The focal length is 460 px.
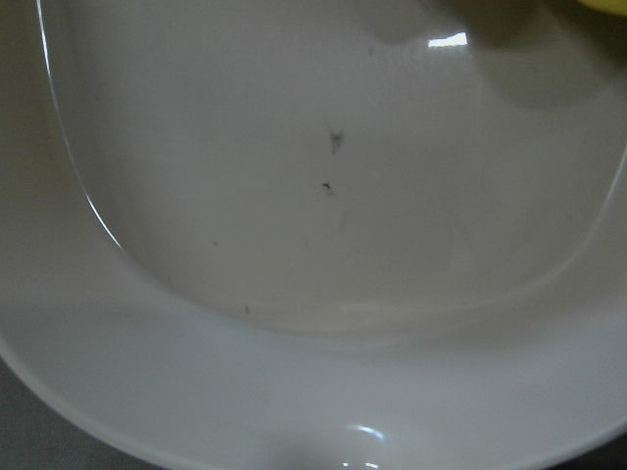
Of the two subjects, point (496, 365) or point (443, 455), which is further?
point (496, 365)

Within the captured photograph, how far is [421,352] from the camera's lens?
0.123 m

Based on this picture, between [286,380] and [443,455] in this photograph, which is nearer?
[443,455]

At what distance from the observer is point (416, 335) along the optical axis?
133 millimetres

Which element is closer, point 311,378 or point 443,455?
point 443,455

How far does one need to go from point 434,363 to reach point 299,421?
39 mm

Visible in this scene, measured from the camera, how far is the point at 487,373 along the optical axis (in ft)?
0.376

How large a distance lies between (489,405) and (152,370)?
0.083m

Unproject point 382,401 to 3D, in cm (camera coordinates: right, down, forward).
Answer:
(1.6, 3.9, 10.9)

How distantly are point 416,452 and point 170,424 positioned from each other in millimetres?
55

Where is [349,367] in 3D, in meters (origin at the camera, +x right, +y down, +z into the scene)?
(0.009, 0.034, 0.119)

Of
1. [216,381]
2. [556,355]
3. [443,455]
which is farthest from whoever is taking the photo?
[556,355]

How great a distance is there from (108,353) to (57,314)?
18 mm

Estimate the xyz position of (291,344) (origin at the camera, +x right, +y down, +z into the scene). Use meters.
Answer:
(-0.006, 0.030, 0.129)

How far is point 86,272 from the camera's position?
0.132 meters

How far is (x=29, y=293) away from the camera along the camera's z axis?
0.122 metres

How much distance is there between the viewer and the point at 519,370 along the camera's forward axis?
115 mm

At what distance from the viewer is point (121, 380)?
11.1 cm

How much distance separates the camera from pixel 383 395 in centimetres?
11.1

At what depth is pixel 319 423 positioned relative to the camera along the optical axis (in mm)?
104

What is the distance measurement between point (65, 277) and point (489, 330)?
0.392 ft

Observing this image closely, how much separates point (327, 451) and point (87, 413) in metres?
0.055

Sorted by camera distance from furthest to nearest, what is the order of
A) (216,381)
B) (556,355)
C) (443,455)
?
1. (556,355)
2. (216,381)
3. (443,455)
